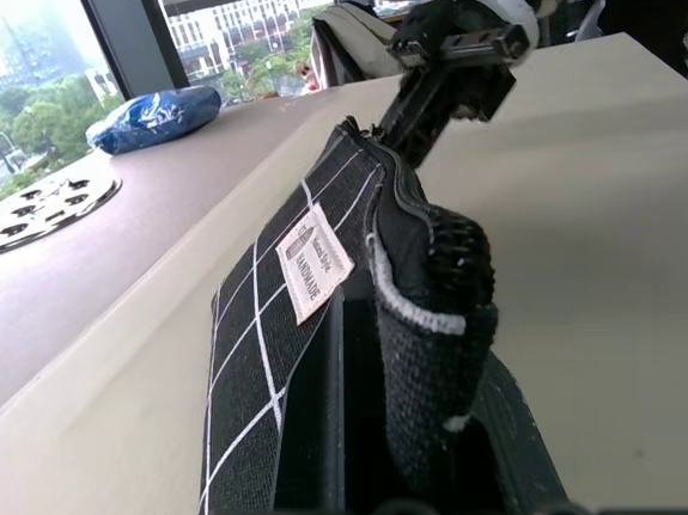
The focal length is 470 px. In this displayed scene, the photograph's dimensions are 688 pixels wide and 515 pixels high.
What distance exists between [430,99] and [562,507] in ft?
0.671

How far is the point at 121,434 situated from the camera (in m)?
0.183

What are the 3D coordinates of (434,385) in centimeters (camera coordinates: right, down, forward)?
(1.1, 1.5, 5.6)

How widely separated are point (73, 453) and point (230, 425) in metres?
0.088

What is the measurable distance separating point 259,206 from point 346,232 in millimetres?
231

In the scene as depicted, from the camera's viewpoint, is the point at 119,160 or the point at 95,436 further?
the point at 119,160

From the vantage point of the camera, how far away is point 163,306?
26.5cm

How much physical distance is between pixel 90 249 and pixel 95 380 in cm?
18.5

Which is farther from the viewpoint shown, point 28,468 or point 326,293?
point 28,468

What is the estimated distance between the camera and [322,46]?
82.6cm

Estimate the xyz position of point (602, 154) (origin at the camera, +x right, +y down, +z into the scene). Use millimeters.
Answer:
(168, -67, 306)

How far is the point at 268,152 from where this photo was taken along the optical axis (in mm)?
487

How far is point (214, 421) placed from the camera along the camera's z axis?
0.149 meters

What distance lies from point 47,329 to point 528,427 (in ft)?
0.943

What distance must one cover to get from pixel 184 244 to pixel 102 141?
0.416 metres

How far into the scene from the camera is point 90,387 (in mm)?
214

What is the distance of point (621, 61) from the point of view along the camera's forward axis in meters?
0.479

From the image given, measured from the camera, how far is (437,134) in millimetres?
238

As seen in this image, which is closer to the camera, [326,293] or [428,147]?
[326,293]

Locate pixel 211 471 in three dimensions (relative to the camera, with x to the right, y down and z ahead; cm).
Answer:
(-3.9, 6.2, 13.4)

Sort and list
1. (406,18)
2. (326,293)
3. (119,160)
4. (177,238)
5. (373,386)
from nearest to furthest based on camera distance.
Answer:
1. (373,386)
2. (326,293)
3. (406,18)
4. (177,238)
5. (119,160)

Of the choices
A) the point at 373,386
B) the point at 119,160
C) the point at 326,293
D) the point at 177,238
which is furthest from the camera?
the point at 119,160

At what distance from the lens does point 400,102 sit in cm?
23.1
